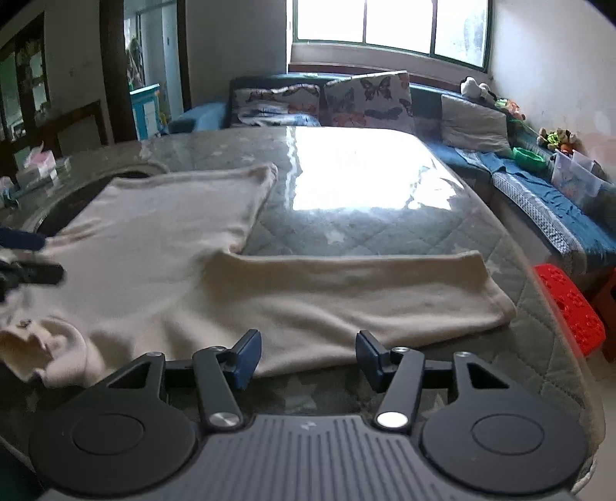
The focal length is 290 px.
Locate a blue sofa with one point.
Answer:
(569, 227)

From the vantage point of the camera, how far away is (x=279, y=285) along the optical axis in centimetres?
22.4

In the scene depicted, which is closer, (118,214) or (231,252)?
(231,252)

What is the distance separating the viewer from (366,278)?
0.235 m

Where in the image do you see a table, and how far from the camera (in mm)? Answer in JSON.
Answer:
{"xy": [366, 235], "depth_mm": 280}

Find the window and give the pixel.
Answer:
(389, 27)

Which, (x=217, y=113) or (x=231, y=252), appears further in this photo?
(x=217, y=113)

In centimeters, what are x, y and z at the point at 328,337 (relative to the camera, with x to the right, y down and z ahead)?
(1.3, 4.7, 19.0)

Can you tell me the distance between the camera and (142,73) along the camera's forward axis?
283.4cm

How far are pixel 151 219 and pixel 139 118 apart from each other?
10.773 feet

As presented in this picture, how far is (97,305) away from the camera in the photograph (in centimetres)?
19.6

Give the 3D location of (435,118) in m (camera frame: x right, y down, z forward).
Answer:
(0.954, -1.123, 1.799)

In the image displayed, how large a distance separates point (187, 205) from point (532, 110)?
272.0 cm

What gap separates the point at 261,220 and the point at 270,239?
3.6cm

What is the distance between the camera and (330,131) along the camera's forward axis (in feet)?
1.903

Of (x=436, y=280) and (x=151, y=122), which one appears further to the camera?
(x=151, y=122)

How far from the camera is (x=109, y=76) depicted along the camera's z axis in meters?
1.626

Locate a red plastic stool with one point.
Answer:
[569,304]

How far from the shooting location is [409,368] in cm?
8.3

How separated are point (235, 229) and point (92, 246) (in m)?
0.179

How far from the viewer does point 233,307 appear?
20.7 cm
